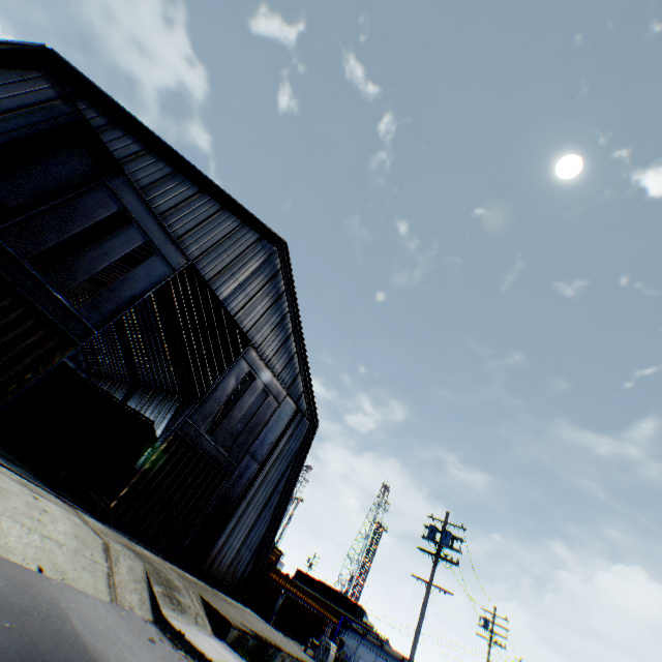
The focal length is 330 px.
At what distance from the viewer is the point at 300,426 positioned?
76.2 feet

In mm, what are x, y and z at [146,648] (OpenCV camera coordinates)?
(-4044, 6944, 7250)

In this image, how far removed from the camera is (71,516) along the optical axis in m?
10.7

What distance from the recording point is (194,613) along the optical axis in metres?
11.1

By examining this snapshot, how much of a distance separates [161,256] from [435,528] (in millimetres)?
21129

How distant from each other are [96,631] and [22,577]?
6.04 ft

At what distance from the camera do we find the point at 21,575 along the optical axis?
6.64 meters

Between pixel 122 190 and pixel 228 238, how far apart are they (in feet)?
18.0

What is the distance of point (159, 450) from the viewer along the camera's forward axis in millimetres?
15492

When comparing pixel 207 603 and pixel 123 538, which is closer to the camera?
pixel 207 603

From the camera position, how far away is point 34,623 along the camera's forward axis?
211 inches

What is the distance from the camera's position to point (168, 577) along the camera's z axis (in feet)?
38.5

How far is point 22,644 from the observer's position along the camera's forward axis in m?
4.66

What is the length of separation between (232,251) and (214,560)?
1694 cm

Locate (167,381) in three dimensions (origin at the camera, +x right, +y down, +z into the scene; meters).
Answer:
(-18.65, 5.71, 37.66)

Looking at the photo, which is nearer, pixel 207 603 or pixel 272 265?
pixel 207 603

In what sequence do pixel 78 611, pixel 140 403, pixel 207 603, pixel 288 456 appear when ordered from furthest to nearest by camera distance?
pixel 140 403 → pixel 288 456 → pixel 207 603 → pixel 78 611

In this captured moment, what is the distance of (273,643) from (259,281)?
1711cm

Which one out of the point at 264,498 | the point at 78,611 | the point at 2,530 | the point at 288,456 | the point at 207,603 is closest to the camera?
the point at 78,611

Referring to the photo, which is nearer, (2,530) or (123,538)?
(2,530)

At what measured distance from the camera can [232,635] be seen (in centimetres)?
1138

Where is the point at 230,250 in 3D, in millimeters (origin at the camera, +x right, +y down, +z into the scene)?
(-5727, -4552, 18797)

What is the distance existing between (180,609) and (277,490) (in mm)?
11144
